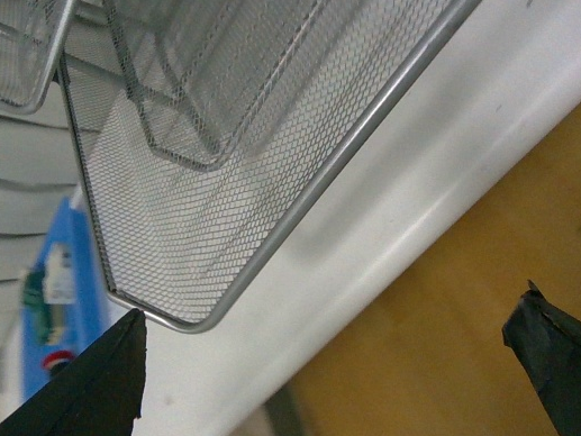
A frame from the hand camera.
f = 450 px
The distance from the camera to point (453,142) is 0.243 meters.
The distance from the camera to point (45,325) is 0.617 meters.
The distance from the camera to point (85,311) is 0.528 meters.
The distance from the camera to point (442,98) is 0.252 meters.
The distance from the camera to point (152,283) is 0.225 meters.
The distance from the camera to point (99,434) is 0.078 meters.
